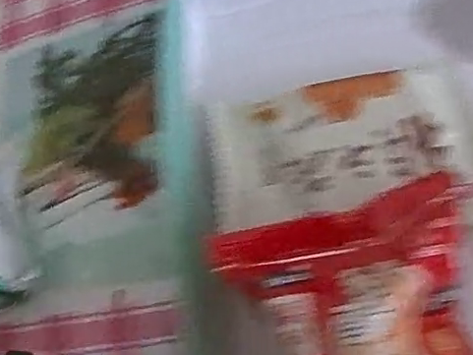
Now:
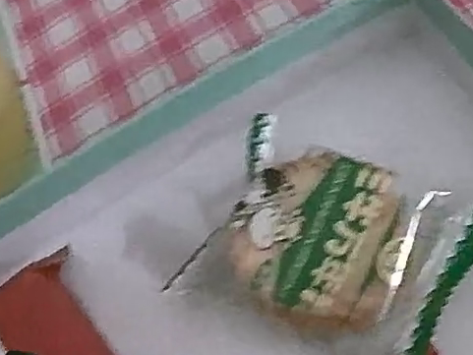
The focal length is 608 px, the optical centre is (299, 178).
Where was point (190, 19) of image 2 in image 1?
out of view
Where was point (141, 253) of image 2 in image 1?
out of view
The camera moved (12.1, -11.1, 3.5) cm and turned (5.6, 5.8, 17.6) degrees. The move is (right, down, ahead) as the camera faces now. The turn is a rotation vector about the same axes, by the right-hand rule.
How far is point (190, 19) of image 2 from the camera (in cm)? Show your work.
Match in image 1: out of view, so can't triangulate
Estimated depth ≈ 22.6 cm
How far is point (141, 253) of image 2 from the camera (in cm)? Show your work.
Match in image 1: out of view, so can't triangulate
Estimated depth ≈ 18.9 cm
